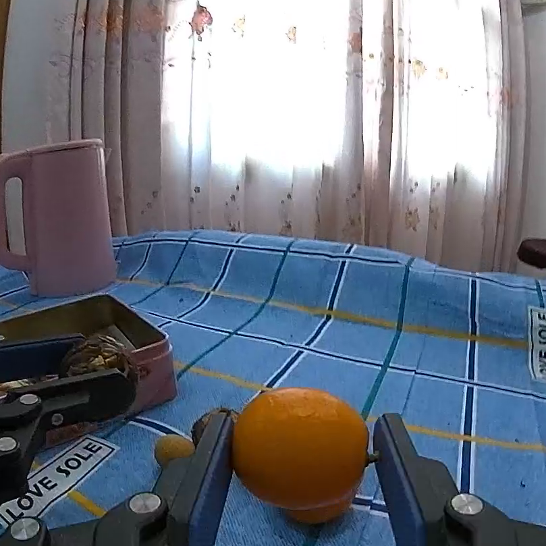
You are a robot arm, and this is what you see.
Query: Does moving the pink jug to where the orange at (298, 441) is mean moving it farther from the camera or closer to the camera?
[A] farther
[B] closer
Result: [B] closer
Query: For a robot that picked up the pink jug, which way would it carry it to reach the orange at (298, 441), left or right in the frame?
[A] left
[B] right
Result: [B] right
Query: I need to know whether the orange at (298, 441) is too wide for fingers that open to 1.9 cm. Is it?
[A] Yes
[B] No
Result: [A] Yes
